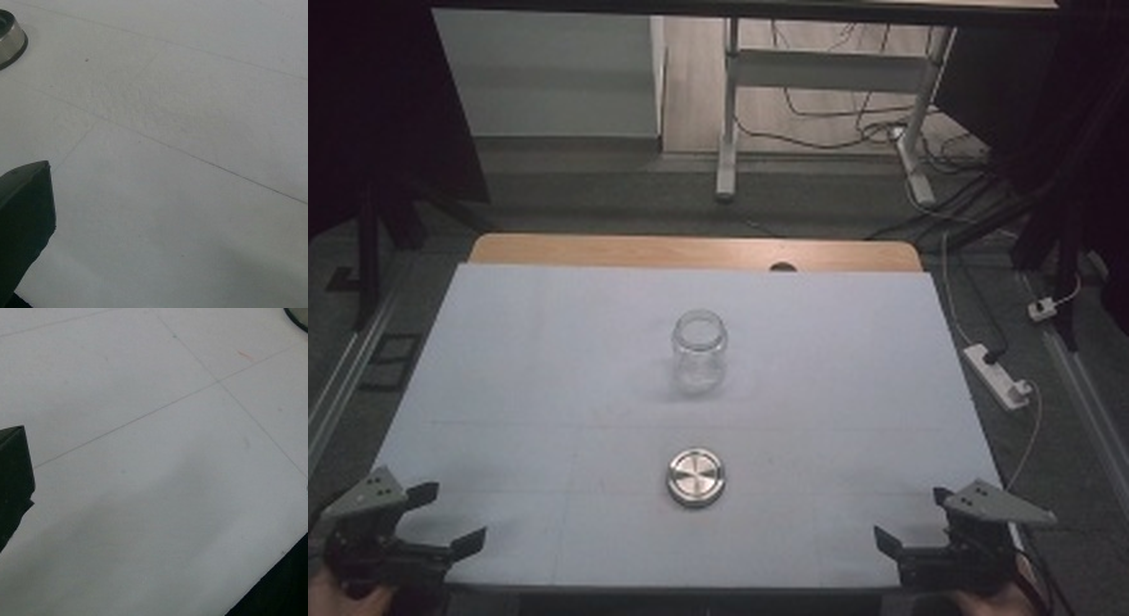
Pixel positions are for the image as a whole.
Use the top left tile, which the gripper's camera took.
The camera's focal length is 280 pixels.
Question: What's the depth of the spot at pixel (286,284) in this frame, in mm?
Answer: 125

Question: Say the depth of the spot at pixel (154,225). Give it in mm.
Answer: 148

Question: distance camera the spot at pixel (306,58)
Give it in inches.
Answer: 8.0

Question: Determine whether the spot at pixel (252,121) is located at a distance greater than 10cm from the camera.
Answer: yes

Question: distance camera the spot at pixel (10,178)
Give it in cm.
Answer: 7.8

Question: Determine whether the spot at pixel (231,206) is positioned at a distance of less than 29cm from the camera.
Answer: yes

